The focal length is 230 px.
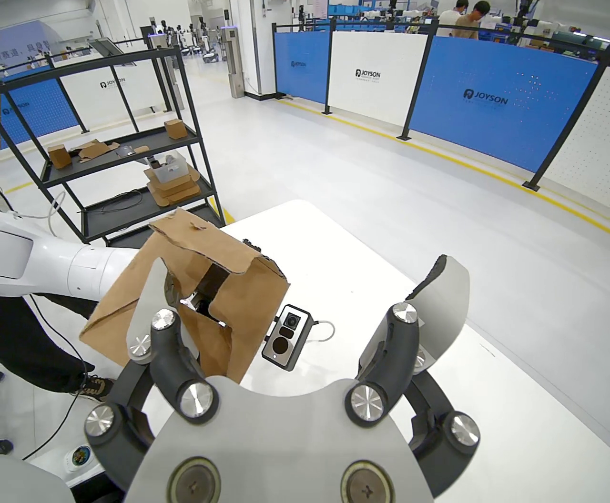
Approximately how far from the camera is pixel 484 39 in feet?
6.299

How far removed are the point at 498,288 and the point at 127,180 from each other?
3131 millimetres

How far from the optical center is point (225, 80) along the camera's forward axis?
14.558 ft

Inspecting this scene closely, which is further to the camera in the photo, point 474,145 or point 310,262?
point 474,145

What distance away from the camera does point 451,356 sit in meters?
0.407

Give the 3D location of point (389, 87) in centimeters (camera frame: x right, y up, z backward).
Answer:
(123.2, 197.2, -264.5)

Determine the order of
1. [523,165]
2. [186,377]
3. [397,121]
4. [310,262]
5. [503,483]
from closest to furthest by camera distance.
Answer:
[186,377] < [503,483] < [310,262] < [523,165] < [397,121]

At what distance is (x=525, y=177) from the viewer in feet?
6.872

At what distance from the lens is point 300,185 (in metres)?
2.070

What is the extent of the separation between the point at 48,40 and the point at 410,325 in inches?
237.95

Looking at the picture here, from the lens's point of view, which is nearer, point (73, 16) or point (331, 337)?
point (331, 337)

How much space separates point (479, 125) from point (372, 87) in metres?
1.342

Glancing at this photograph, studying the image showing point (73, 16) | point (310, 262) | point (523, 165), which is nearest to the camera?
point (310, 262)

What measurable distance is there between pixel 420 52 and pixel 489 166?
1.417 metres

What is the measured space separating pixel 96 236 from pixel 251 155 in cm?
172.3

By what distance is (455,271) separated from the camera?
3.35 inches

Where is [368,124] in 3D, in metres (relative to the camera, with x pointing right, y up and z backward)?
(1.117, 1.749, -3.116)

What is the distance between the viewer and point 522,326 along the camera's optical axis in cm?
110.3

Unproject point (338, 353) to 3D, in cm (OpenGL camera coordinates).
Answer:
(9.1, -19.4, -42.4)

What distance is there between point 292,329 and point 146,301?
18.5 centimetres

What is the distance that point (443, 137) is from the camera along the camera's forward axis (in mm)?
2488

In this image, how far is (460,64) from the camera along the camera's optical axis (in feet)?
6.656

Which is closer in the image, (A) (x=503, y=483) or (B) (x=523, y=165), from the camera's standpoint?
(A) (x=503, y=483)
